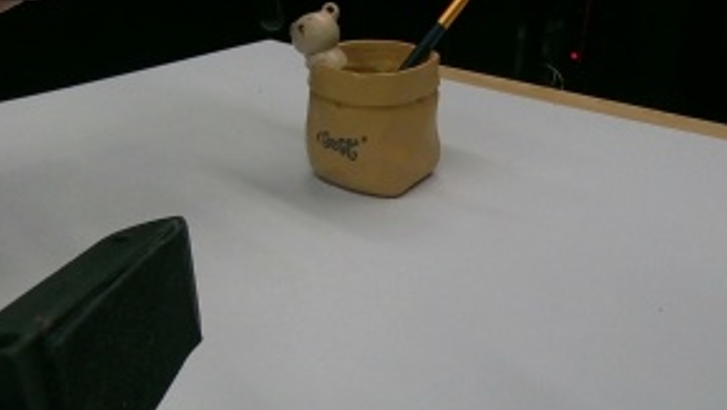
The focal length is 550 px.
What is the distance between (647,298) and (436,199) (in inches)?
5.24

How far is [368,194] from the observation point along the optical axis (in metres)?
0.337

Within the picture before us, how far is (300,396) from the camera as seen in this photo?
20.3cm

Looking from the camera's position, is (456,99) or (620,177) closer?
(620,177)

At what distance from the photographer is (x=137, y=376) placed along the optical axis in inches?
2.91

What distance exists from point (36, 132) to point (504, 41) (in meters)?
1.380

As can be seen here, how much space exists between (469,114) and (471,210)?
0.521 ft

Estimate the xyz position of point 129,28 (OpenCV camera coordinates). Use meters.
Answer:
(-0.458, -0.348, 1.130)

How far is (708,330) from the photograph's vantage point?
21.5cm

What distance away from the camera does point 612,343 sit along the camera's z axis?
0.697 ft

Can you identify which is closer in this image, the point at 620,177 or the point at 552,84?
the point at 620,177

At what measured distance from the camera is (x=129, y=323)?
72 mm

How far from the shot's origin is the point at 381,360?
8.46 inches

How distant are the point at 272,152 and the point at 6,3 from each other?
6.81 inches

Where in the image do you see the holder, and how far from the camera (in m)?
(373, 116), 0.307 m

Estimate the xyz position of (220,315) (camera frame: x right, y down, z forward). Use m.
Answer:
(-0.062, 0.049, 0.247)

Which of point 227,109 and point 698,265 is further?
point 227,109

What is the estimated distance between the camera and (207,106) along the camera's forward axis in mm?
489
